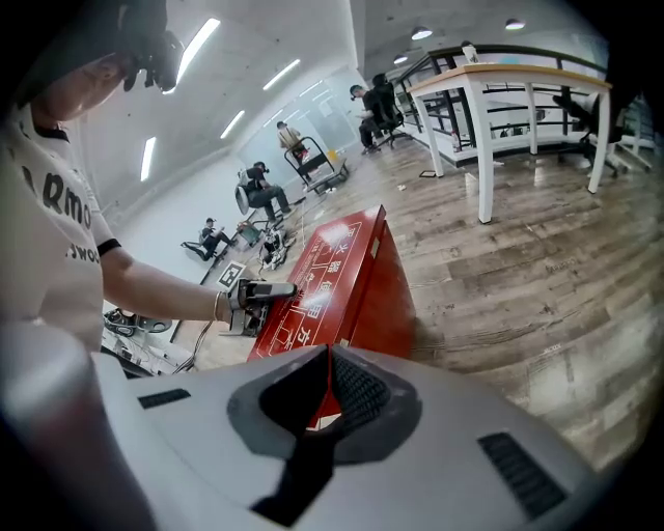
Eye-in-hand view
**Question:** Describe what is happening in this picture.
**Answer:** In a bright indoor room, someone is reaching a gripper toward a red box with white markings, while several other people sit or stand in the background.

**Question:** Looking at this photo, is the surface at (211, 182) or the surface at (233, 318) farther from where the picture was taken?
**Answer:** The surface at (211, 182).

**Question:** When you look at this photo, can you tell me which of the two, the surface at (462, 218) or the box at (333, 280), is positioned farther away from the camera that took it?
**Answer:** The surface at (462, 218).

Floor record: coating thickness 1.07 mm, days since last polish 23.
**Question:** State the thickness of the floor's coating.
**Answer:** The floor's coating is recorded as 1.07 mm thick.

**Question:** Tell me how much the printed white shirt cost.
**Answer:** I can't tell what the shirt cost from a photo.

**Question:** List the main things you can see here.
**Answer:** I can see a red box, a table with white legs, grippers, several people, chairs, a black railing and ceiling lights.

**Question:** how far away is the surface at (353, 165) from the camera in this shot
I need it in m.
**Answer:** Around 2.55 metres.

